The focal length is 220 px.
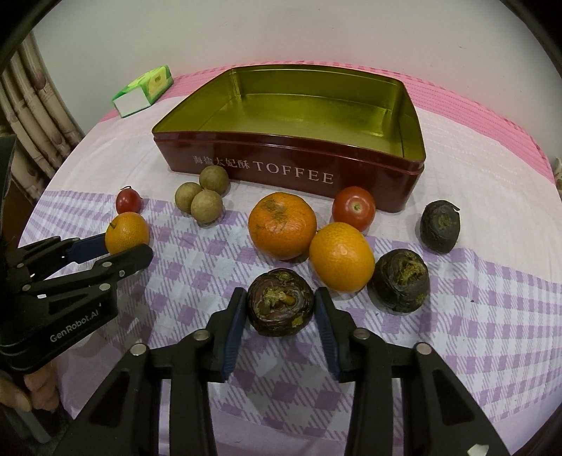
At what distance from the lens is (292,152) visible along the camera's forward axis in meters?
0.135

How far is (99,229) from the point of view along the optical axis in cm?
17.9

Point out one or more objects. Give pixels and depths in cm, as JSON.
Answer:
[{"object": "open red toffee tin", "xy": [281, 168], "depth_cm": 15.2}, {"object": "small tomato", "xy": [128, 201], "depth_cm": 16.5}]

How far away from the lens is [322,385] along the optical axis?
101mm

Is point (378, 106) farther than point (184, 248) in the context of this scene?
Yes

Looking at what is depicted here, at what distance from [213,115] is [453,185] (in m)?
0.299

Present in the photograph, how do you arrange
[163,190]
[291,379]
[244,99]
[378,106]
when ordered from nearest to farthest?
[291,379] < [163,190] < [378,106] < [244,99]

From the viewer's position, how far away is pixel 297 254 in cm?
12.9

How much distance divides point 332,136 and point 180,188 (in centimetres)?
15.6

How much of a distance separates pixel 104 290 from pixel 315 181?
0.152 m

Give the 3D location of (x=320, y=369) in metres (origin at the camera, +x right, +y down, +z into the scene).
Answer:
(0.023, 0.075, 0.106)

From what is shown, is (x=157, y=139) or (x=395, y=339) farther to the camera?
(x=157, y=139)

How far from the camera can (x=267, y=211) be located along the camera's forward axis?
0.405ft

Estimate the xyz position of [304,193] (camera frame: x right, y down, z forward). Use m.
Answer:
(0.019, -0.035, 0.167)

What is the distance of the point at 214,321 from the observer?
0.088m

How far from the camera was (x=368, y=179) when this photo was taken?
131 millimetres

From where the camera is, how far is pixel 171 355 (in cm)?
6.7

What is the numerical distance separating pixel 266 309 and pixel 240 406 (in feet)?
0.218
